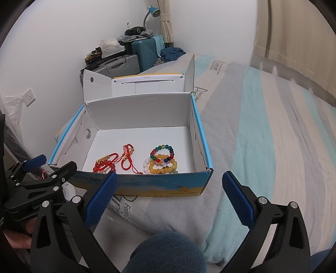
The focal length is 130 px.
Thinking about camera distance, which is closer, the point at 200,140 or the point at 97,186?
the point at 97,186

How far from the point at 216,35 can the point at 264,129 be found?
1.06 metres

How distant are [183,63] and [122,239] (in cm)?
138.1

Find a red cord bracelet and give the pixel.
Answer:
(127, 157)

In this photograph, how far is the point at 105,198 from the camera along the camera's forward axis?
0.08m

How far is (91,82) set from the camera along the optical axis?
368 mm

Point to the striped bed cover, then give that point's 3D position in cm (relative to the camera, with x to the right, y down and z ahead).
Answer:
(262, 130), at (33.9, -2.3, 39.5)

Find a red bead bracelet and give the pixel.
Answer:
(103,167)

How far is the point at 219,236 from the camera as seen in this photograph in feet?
0.64

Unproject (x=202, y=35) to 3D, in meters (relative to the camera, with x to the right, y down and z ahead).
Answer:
(0.305, -0.999, 0.949)

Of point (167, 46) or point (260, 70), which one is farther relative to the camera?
point (167, 46)

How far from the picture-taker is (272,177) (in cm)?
26.4

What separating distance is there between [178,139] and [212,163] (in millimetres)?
123

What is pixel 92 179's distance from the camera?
0.646 feet

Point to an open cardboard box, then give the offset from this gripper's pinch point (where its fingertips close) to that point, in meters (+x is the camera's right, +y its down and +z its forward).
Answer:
[199, 134], offset (0.052, -0.040, 0.110)

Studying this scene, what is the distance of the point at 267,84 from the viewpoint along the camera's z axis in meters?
0.70

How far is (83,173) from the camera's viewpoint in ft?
0.59

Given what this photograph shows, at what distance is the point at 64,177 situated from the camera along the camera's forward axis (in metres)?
0.11

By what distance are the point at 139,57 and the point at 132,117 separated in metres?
0.82

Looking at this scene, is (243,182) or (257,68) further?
(257,68)

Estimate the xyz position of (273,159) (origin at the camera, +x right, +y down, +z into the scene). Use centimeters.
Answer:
(31.3, 6.9, 30.2)
